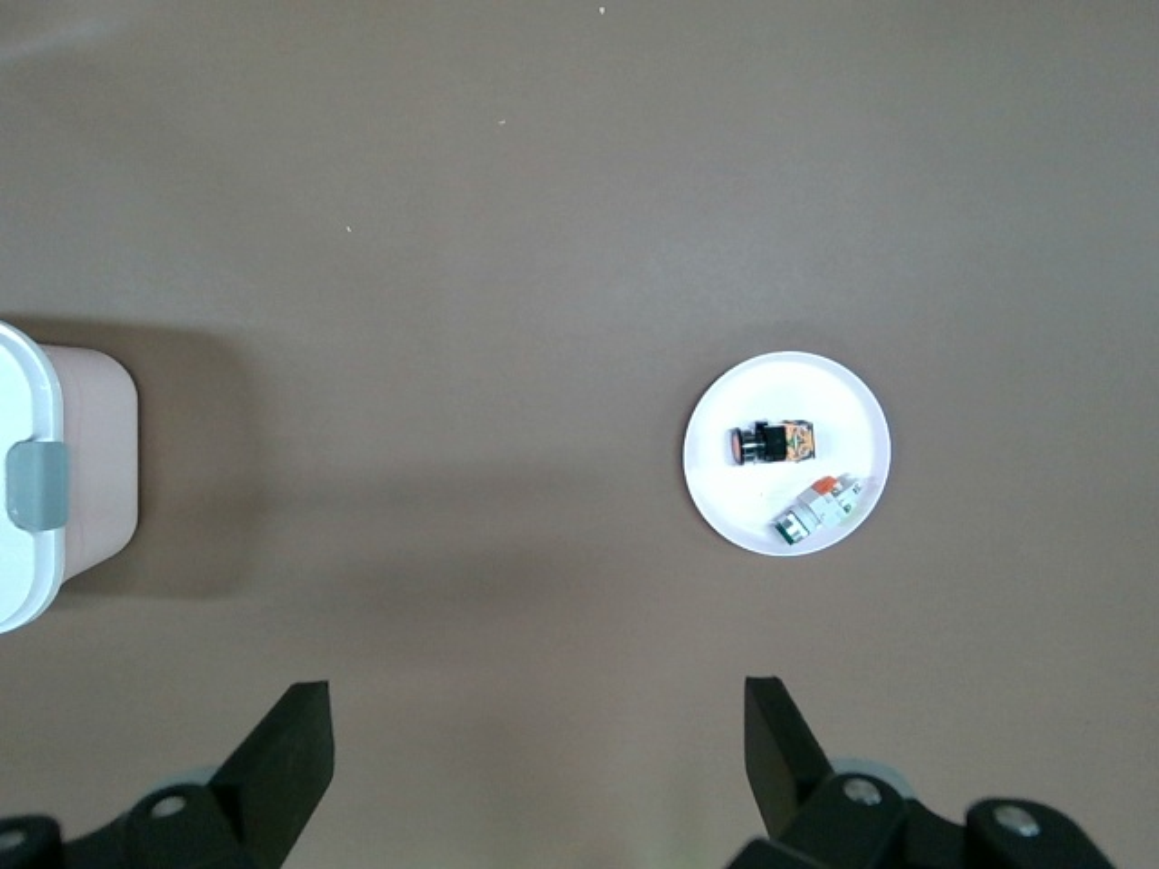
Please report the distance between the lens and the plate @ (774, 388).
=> 63.3 centimeters from the camera.
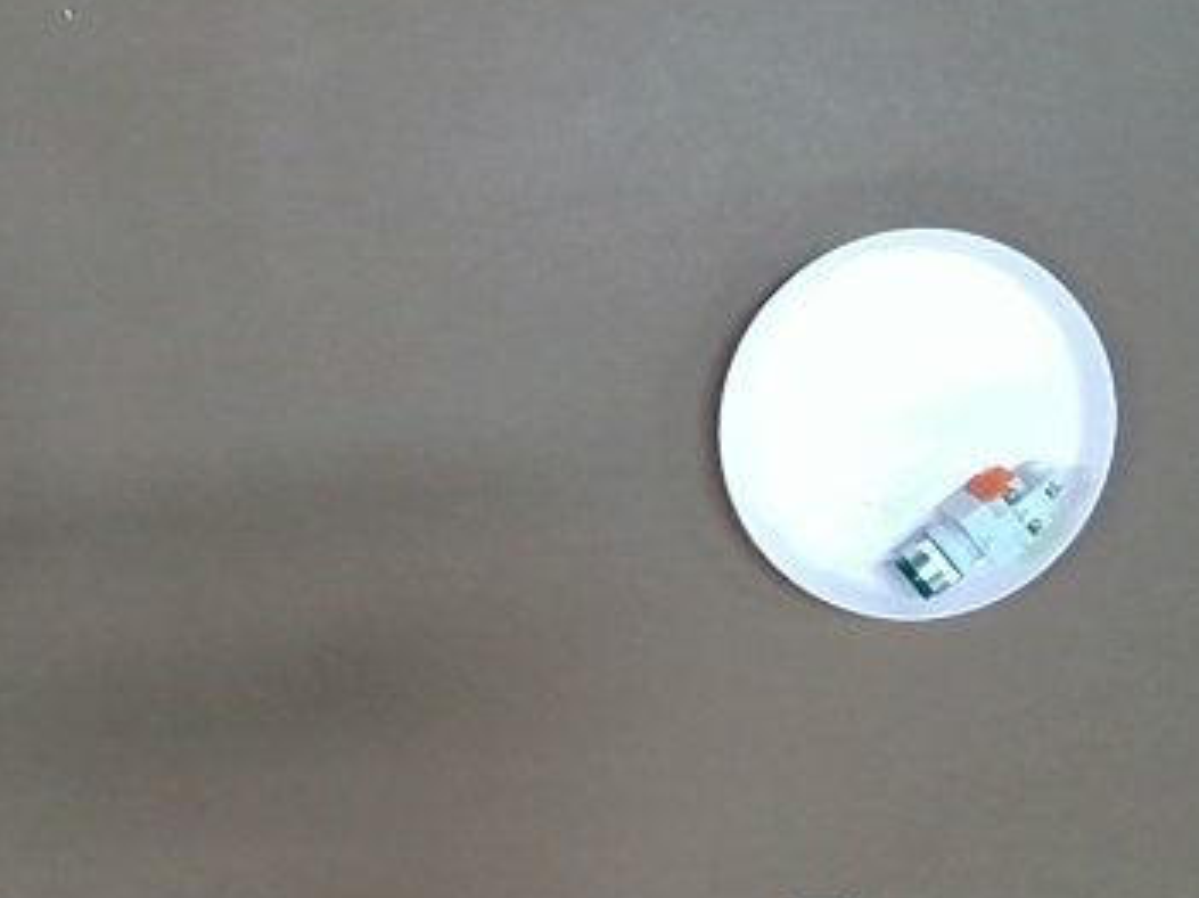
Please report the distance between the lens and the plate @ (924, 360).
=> 62.5 centimeters from the camera.
